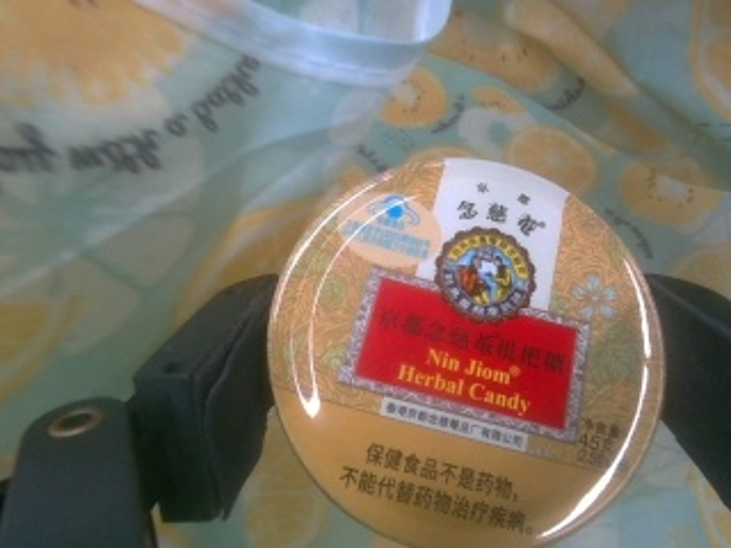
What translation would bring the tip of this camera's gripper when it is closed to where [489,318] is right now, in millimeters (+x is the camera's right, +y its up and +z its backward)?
(-2, 1, 40)

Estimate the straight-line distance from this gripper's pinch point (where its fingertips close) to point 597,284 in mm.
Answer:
42

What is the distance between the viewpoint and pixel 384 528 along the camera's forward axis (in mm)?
63

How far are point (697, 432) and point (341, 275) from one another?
62mm

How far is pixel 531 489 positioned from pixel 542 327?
0.074 feet

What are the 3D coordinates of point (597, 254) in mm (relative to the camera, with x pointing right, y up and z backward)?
(37, 3, -75)

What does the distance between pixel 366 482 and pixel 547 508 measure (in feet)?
0.079

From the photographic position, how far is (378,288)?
74 mm

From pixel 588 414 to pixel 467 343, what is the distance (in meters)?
0.020

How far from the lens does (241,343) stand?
0.073 meters

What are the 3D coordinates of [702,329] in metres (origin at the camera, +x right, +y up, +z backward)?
(0.053, -0.009, -0.072)

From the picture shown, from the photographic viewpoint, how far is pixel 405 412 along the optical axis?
0.220ft

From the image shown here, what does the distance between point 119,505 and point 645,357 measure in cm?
6.8

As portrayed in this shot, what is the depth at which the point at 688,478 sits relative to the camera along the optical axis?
0.157 meters

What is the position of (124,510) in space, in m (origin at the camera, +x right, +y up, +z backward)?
(-0.023, -0.022, -0.049)

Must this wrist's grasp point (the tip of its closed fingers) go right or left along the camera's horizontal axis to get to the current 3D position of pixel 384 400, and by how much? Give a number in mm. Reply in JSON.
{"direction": "left", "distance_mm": 18}

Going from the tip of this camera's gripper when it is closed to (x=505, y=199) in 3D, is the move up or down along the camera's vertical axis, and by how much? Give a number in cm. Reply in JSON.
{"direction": "up", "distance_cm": 2.0}

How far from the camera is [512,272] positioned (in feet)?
0.244

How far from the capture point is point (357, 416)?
0.067 metres

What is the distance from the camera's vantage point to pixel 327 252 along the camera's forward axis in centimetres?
7.7

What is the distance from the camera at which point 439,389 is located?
0.225 ft

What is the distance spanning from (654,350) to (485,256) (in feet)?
0.094
